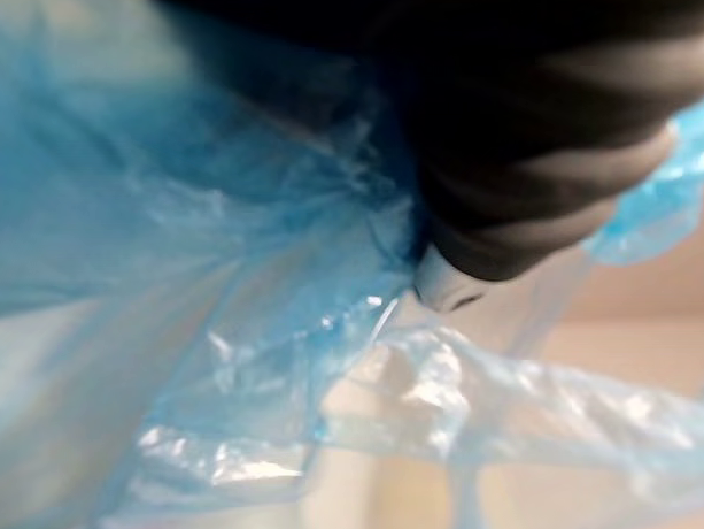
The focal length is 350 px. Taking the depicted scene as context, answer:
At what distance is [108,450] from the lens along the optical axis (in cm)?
11.8

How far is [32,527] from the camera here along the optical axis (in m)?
0.099

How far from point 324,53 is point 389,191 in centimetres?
3.4

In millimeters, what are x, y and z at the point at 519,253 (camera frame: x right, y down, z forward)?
(40, -3, 80)

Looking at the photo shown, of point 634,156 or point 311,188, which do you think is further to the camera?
point 311,188

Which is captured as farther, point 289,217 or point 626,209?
point 626,209

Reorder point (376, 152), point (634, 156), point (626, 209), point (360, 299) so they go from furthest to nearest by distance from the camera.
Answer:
point (626, 209)
point (360, 299)
point (376, 152)
point (634, 156)

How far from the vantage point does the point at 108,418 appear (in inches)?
4.57

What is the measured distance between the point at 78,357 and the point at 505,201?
0.126 metres

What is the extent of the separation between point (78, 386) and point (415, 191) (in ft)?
0.385

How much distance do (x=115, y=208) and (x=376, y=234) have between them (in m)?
0.069

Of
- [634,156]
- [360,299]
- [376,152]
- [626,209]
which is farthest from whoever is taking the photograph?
[626,209]

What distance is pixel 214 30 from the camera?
0.066 meters

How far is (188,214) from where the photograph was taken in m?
0.096

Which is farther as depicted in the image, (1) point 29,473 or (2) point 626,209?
(2) point 626,209

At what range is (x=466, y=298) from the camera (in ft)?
0.349

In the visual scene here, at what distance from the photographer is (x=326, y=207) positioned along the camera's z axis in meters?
0.093

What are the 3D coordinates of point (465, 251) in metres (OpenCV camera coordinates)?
(0.029, -0.003, 0.085)

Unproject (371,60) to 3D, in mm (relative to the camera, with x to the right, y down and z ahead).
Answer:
(4, -37, 64)

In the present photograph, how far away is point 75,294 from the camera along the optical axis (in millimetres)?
101

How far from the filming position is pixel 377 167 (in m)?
0.085

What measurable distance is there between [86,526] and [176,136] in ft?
0.417
